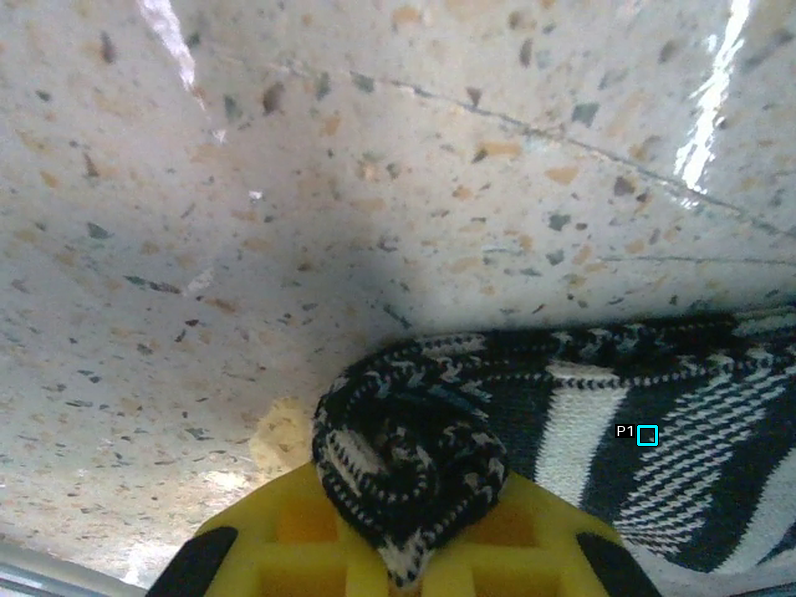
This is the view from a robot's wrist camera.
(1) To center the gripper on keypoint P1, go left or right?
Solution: right
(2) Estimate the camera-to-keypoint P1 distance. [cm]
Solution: 8.5 centimeters
